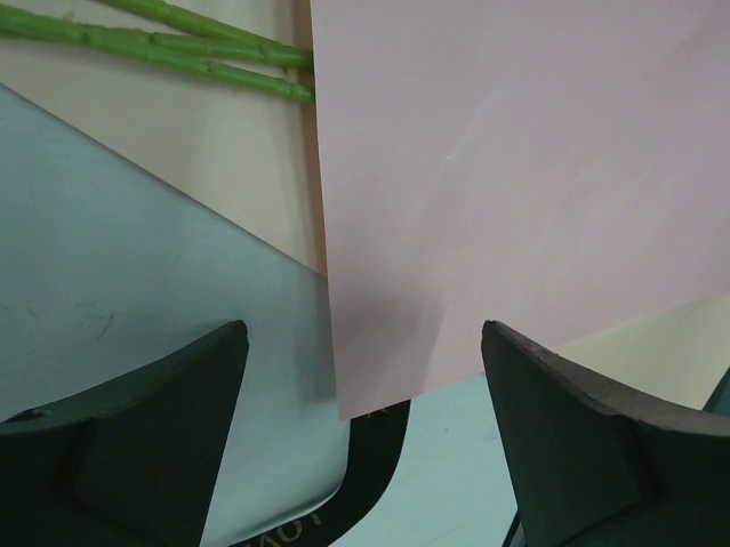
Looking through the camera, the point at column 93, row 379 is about 134 millimetres away.
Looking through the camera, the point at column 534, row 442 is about 103 millimetres away.
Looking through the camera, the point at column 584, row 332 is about 235 millimetres away.
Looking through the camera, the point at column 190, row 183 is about 128 millimetres away.
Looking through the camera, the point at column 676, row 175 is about 223 millimetres away.
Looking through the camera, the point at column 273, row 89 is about 127 millimetres away.
